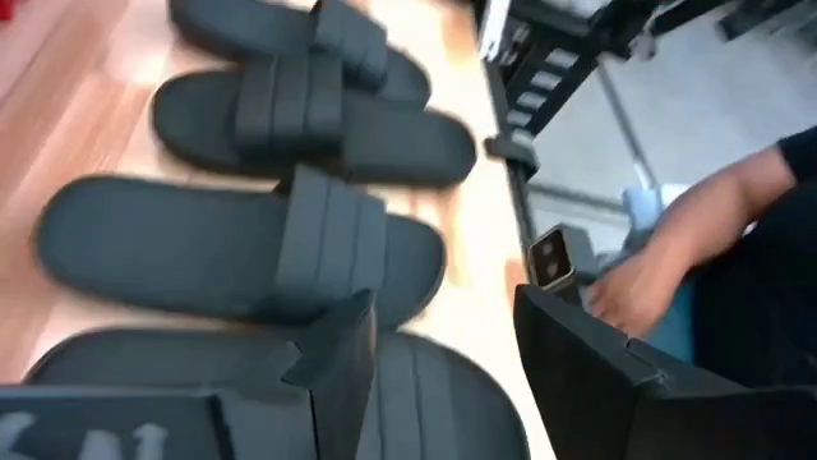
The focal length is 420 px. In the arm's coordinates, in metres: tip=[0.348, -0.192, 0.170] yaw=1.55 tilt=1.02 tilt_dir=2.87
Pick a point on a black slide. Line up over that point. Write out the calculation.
Black slide: at (257, 119)
Where the gripper would land: (325, 421)
Error right in the image ≈ -0.079 m
Error up in the image ≈ 0.185 m
Image right, in the arm's axes = (cos(yaw), sin(yaw)) = (cos(1.55), sin(1.55)) = (0.021, 1.000)
Image up, in the arm's axes = (-sin(yaw), cos(yaw)) = (-1.000, 0.021)
Move = error right * image right + error up * image up = -0.079 * (0.021, 1.000) + 0.185 * (-1.000, 0.021) = (-0.187, -0.075) m
Goal = tip + move = (0.348, -0.192) + (-0.187, -0.075) = (0.161, -0.267) m
Length of the move = sqrt((-0.187)^2 + (-0.075)^2) = 0.201 m
Lined up before the move (within 0.02 m)? 0.201 >= 0.02, so no
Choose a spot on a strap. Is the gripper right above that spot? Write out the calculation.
Strap: at (290, 90)
Where the gripper would land: (325, 421)
Error right in the image ≈ -0.062 m
Error up in the image ≈ 0.212 m
Image right, in the arm's axes = (cos(yaw), sin(yaw)) = (cos(1.55), sin(1.55)) = (0.021, 1.000)
Image up, in the arm's axes = (-sin(yaw), cos(yaw)) = (-1.000, 0.021)
Move = error right * image right + error up * image up = -0.062 * (0.021, 1.000) + 0.212 * (-1.000, 0.021) = (-0.213, -0.058) m
Goal = tip + move = (0.348, -0.192) + (-0.213, -0.058) = (0.135, -0.250) m
Length of the move = sqrt((-0.213)^2 + (-0.058)^2) = 0.221 m
Lined up (within 0.02 m)? 0.221 >= 0.02, so no
